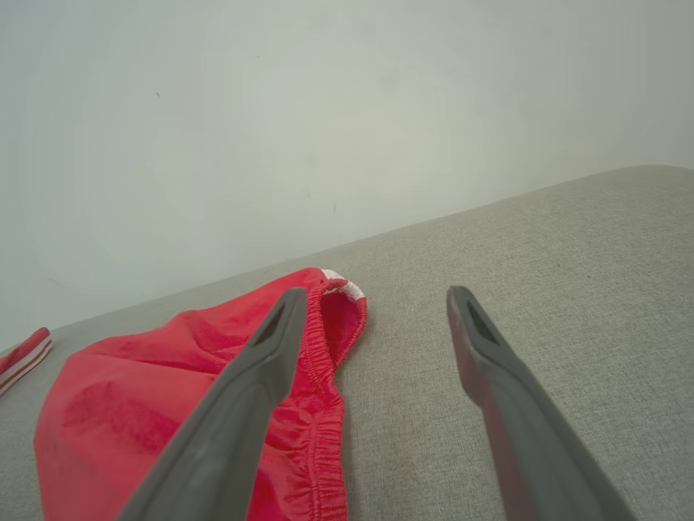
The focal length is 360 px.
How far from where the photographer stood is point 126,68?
20.16 inches

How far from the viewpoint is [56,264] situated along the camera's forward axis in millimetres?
680

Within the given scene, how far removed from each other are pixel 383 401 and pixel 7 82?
2.293 feet

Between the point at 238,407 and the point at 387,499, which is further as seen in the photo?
the point at 387,499

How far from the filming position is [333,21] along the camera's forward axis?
0.46 m

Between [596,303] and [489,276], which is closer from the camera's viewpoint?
[596,303]

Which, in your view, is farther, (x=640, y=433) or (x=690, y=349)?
(x=690, y=349)

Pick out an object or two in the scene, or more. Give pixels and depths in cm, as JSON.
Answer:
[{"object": "gathered waistband", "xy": [320, 362], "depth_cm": 22.8}]

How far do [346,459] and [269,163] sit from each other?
0.46m

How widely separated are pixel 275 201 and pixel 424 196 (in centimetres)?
24.0

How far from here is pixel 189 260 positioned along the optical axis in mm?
653

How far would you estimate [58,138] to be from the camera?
56.9cm

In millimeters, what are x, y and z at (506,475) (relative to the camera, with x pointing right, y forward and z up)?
(30, 63, -41)

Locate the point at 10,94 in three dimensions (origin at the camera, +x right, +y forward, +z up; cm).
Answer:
(-49.3, 54.4, 24.4)

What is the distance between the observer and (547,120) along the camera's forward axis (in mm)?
485

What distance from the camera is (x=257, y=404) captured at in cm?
7.4

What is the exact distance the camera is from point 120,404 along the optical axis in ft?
0.62

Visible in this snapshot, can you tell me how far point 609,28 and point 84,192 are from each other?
2.683 ft
